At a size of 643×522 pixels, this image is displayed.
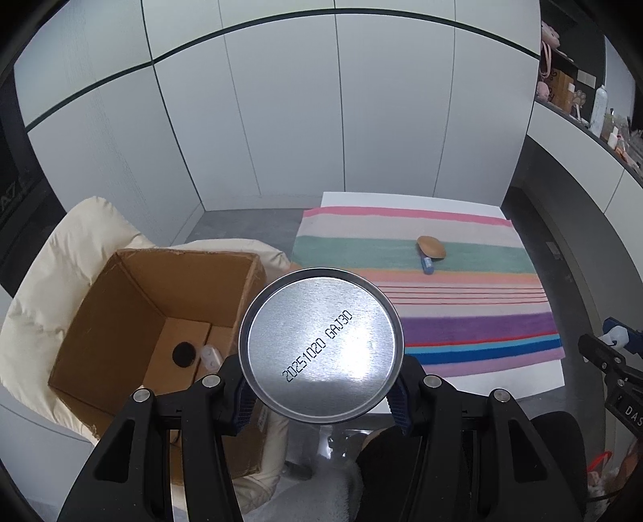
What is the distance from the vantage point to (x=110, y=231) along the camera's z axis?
1.328 feet

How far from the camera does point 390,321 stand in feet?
0.264

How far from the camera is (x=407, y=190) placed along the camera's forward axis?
1166 millimetres

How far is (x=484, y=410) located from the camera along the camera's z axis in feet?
0.201

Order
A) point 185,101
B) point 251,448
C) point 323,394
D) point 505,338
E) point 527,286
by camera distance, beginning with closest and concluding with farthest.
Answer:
point 323,394
point 251,448
point 505,338
point 527,286
point 185,101

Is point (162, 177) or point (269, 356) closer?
point (269, 356)

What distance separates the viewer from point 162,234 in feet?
3.585

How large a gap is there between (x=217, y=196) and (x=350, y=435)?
1403 mm

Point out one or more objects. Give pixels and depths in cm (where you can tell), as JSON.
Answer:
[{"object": "tin can", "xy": [322, 345], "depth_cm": 7.8}, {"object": "open cardboard box", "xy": [185, 257], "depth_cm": 31.7}, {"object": "white table", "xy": [402, 197], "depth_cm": 63.1}, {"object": "cream padded seat", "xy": [52, 289]}]

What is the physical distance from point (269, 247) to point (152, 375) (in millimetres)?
369

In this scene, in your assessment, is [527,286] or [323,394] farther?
[527,286]

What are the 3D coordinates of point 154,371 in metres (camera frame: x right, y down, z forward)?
(-0.343, 0.207, 0.398)

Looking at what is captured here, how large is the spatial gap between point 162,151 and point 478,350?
147.2 centimetres

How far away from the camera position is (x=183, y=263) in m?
0.328

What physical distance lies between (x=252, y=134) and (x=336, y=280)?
3.926ft

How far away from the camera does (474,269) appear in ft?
1.515

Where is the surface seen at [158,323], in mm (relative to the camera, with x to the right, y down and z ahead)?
(-356, 114, 452)

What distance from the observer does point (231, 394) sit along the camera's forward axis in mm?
74
